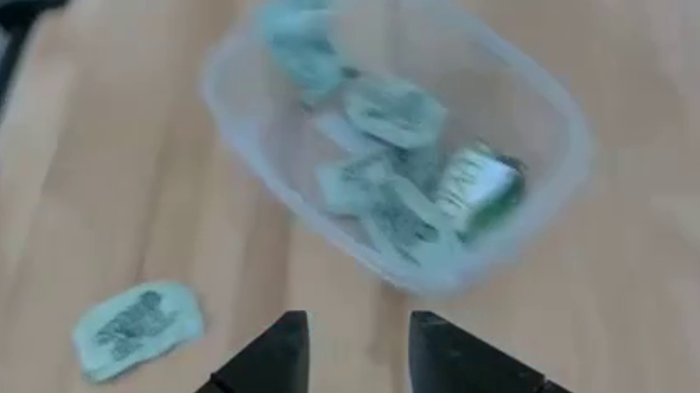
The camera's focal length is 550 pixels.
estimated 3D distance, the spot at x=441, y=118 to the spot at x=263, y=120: 3.4 inches
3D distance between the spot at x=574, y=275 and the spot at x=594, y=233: 0.8 inches
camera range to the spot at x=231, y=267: 9.2 inches
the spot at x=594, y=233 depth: 8.5 inches
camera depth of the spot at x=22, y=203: 10.6 inches
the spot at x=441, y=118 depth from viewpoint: 9.4 inches
